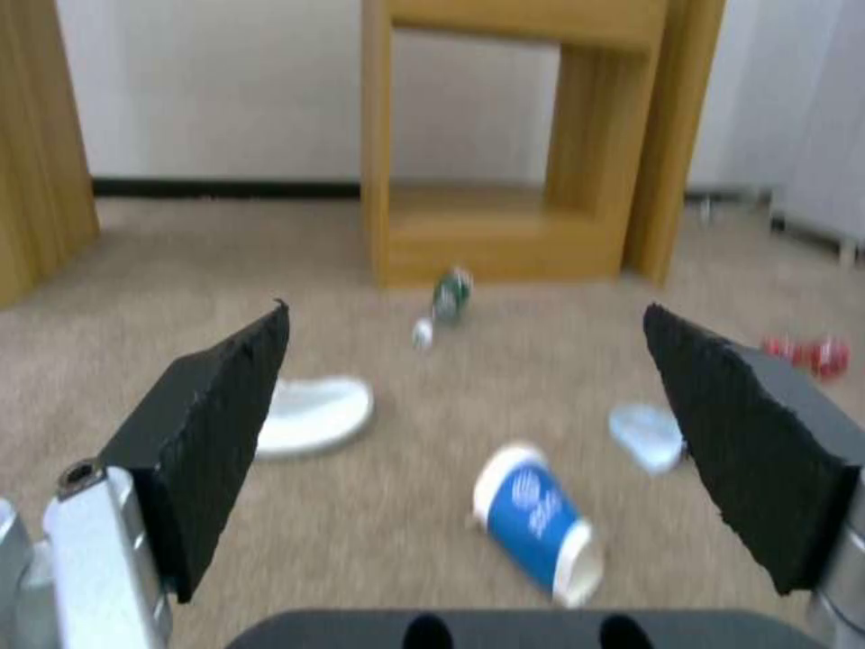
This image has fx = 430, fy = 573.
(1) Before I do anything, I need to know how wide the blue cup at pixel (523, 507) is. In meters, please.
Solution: 0.074 meters.
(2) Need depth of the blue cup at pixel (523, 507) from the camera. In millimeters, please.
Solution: 426 millimeters.
